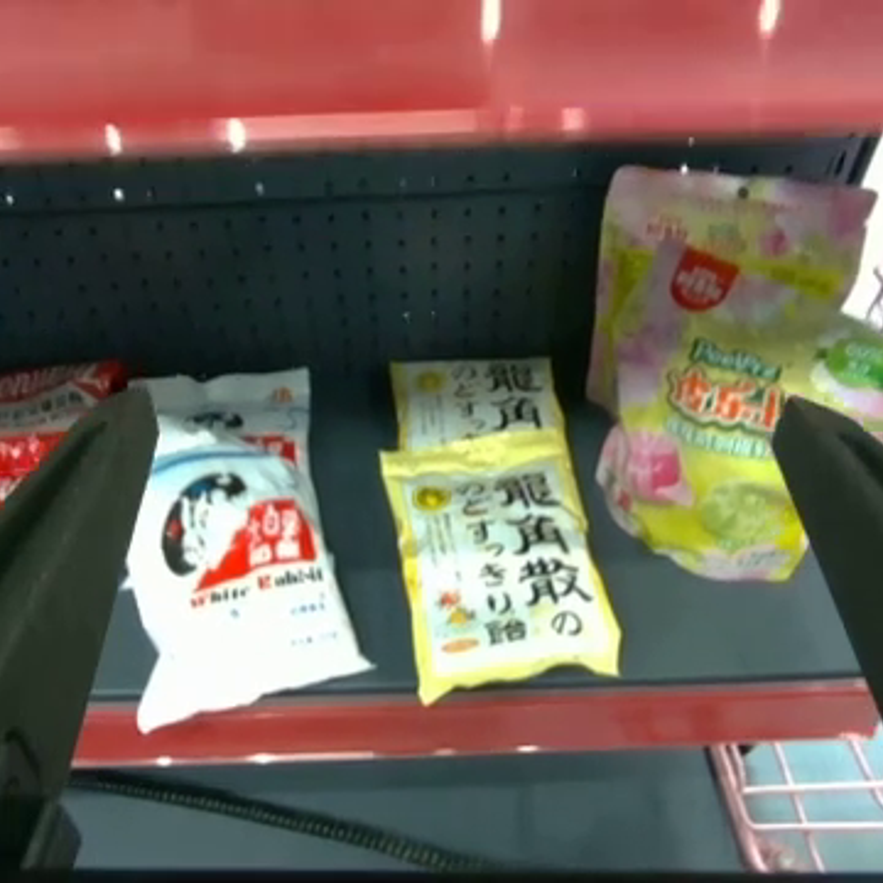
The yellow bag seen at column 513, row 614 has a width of 10.5 cm.
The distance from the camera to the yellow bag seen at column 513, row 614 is 43.4 cm.
